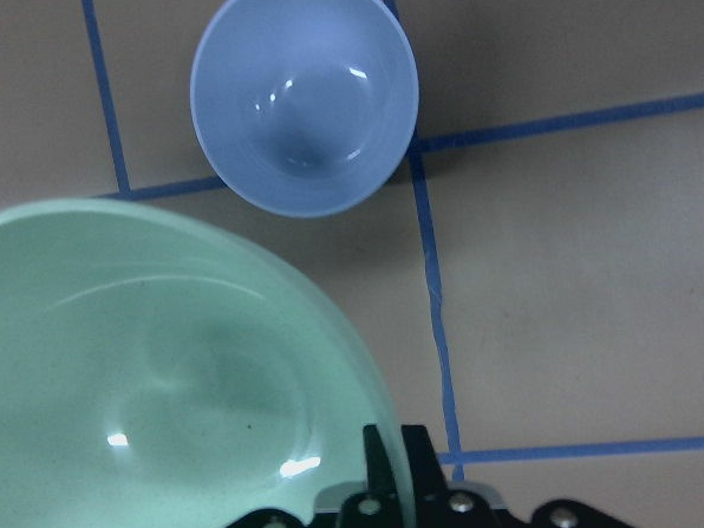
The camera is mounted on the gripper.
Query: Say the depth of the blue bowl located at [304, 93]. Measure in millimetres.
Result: 382 millimetres
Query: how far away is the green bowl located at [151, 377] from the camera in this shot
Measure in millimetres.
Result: 196 millimetres
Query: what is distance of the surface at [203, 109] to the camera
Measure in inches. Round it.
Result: 14 inches
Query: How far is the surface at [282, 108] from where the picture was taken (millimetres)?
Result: 384 millimetres
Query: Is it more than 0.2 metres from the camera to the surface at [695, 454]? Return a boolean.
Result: true
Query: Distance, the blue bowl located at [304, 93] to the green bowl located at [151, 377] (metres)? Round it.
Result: 0.25 metres
